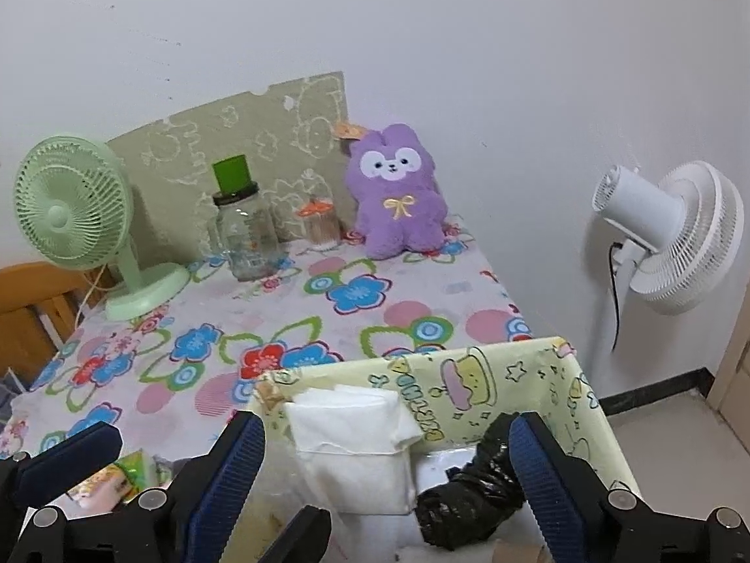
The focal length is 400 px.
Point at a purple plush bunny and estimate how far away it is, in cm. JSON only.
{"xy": [395, 198], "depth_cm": 56.6}
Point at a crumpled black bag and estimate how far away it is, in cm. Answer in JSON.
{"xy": [467, 499], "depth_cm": 21.0}
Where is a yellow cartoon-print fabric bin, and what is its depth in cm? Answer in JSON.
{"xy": [455, 381], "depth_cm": 24.6}
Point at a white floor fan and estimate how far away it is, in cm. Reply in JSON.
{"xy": [676, 238], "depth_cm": 53.6}
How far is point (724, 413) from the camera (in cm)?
95.9
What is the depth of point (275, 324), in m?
0.486
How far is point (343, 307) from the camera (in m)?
0.496
